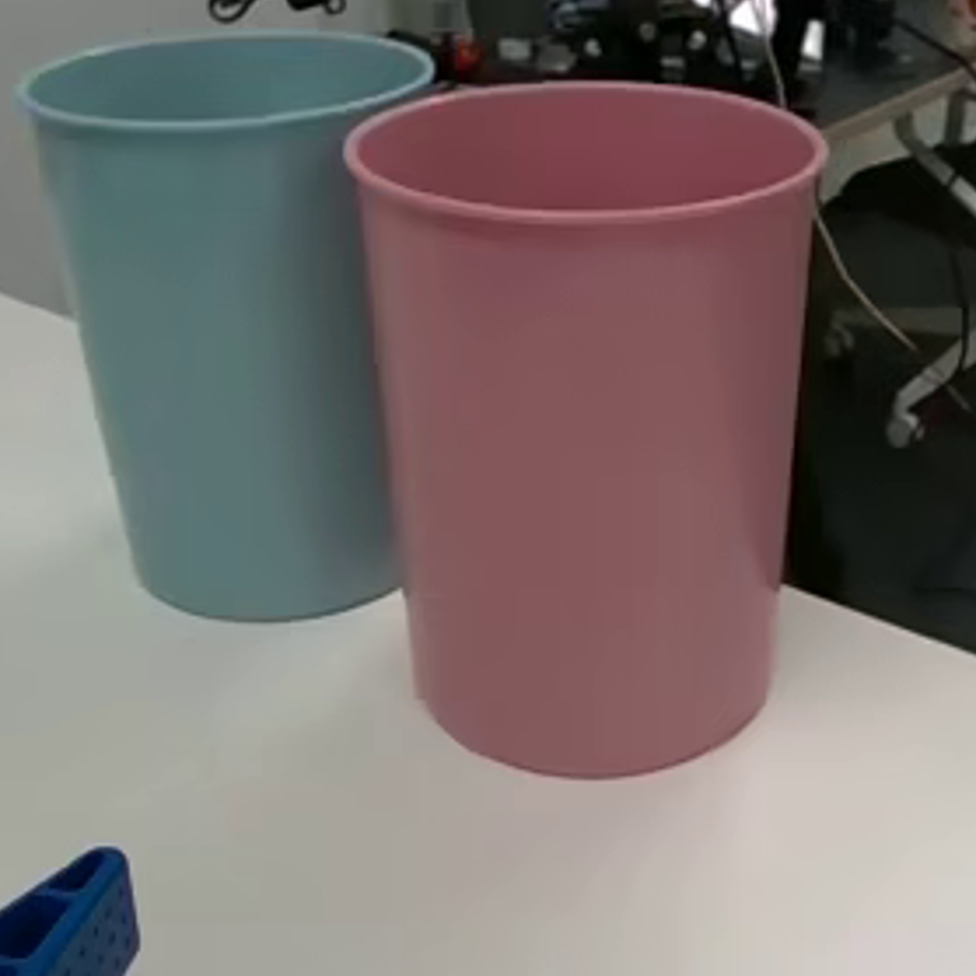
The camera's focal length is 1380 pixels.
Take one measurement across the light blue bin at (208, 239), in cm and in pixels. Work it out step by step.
Physical span ≈ 26.3 cm
Edges: (227, 36), (227, 617)
Apparent span = 617 - 36 = 581 px
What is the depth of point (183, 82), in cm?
61.8
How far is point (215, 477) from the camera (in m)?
0.567
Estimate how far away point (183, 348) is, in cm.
53.7
